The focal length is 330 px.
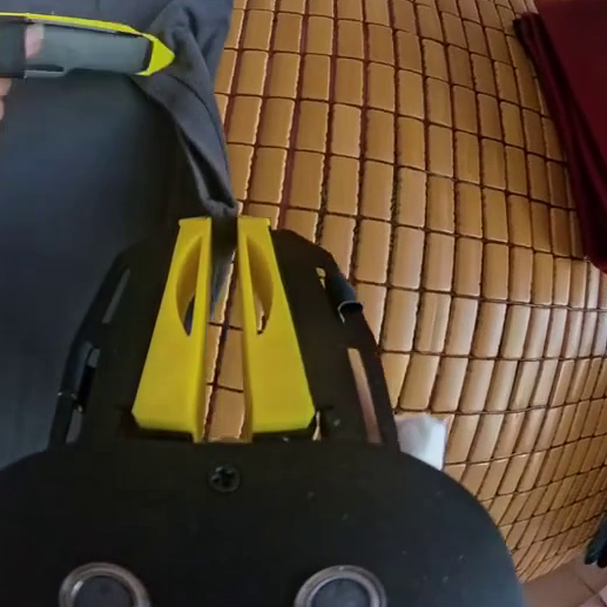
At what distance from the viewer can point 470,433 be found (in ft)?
0.836

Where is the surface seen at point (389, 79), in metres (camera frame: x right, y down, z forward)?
(0.079, -0.173, 0.224)

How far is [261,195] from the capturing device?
0.724 feet

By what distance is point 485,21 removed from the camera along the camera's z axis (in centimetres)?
23.3

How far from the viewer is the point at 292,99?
0.716 feet

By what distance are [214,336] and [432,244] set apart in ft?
0.555

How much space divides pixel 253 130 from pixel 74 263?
0.557 feet

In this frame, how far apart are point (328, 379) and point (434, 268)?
0.192 metres

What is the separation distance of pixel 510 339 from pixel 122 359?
281 mm

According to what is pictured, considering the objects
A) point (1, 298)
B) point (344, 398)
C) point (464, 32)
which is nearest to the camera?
point (344, 398)

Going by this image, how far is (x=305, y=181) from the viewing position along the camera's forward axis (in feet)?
0.732

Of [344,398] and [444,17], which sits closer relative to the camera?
[344,398]

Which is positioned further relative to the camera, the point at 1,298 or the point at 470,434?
the point at 470,434

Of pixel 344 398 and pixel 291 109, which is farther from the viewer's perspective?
pixel 291 109

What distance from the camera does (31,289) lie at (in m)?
0.198

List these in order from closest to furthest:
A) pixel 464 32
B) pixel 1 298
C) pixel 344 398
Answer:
pixel 344 398, pixel 1 298, pixel 464 32

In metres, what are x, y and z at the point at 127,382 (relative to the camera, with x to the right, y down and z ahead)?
(-0.036, 0.018, 0.064)

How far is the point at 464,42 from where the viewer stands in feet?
0.759

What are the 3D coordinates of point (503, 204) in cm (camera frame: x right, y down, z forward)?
(17.0, -7.0, 24.5)

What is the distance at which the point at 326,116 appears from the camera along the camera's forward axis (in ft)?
0.727

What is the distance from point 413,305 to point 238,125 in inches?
7.28

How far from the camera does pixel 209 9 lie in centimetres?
19.0

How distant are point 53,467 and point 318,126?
9.67 inches
